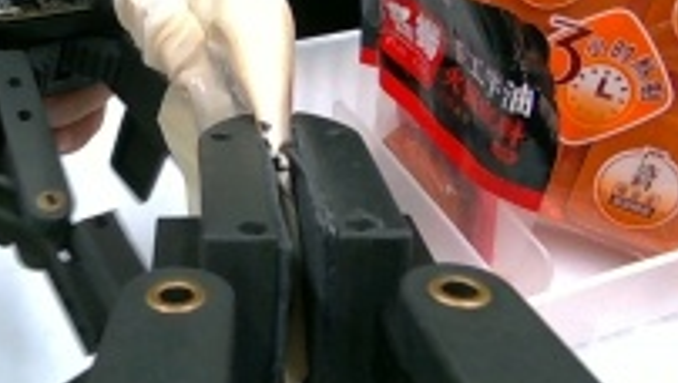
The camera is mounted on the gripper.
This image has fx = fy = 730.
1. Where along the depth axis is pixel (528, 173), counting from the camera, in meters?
approx. 0.265 metres
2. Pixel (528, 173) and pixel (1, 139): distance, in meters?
approx. 0.179 metres
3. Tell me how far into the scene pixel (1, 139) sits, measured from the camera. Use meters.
approx. 0.149 metres
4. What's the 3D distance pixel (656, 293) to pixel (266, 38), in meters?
approx. 0.249 metres
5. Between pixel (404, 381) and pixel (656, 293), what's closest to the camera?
pixel (404, 381)
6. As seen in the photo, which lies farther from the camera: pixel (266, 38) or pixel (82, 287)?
pixel (82, 287)
